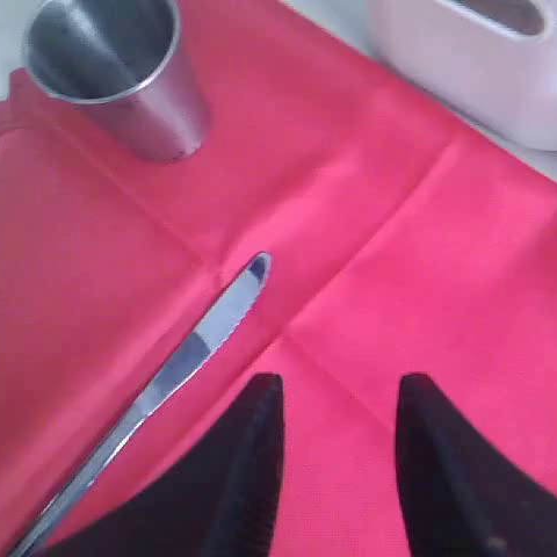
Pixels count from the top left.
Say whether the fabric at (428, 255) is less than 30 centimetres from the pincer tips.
yes
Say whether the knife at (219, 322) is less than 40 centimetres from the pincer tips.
yes
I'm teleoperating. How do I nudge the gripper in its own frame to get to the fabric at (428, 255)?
right: 4.8 centimetres / down: 3.0 centimetres / forward: 17.9 centimetres
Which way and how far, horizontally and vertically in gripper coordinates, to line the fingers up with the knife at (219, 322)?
left: 6.2 centimetres / down: 6.4 centimetres
